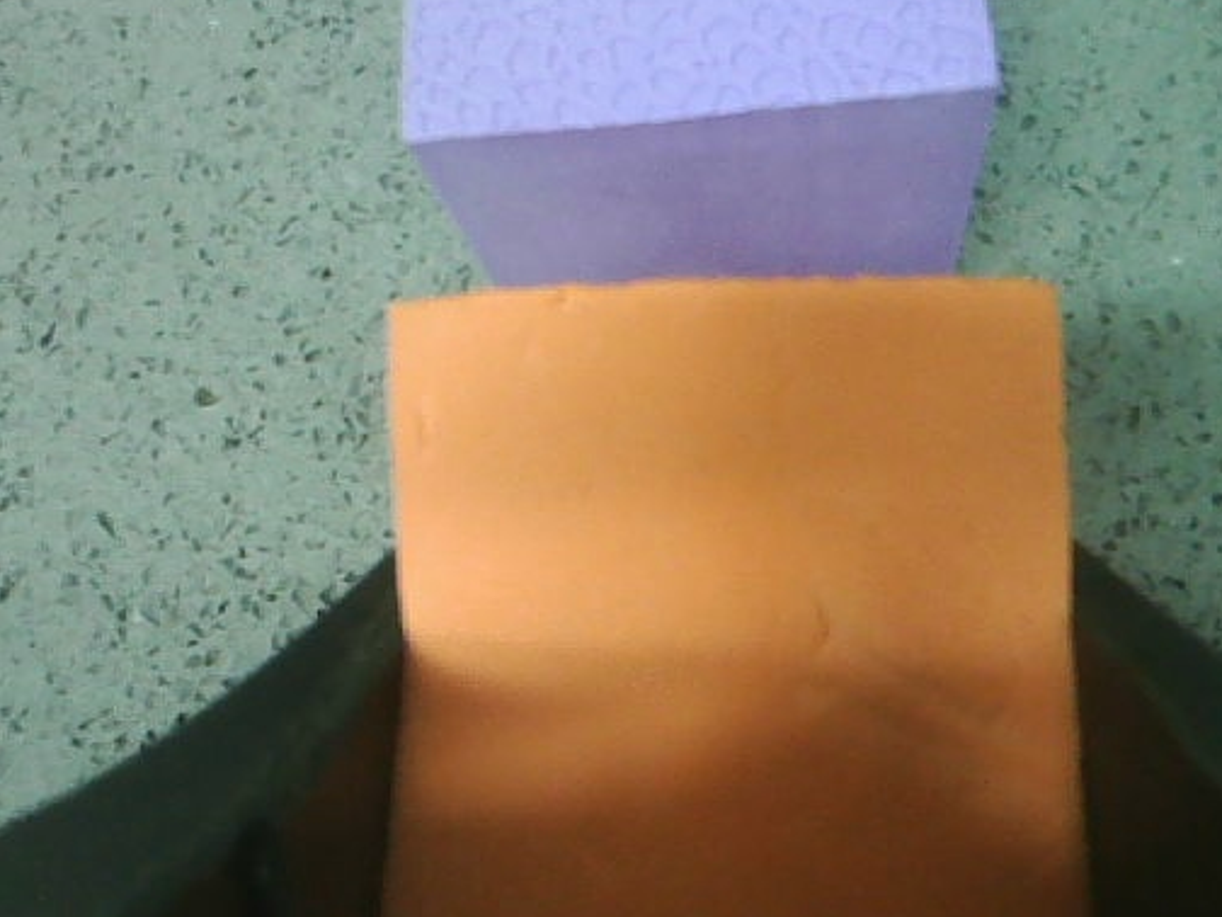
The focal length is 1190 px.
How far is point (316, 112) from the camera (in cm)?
19.3
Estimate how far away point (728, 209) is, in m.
0.136
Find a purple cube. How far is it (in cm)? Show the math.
Pixel: (701, 54)
Opposite edges: (406, 48), (992, 48)
Apparent span = 992 − 406 = 586 px
Actual span ≈ 6.0 cm
Distance = focal length × actual span / apparent span = 1190 × 6.0 / 586 = 12.2 cm
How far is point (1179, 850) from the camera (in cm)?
7.8
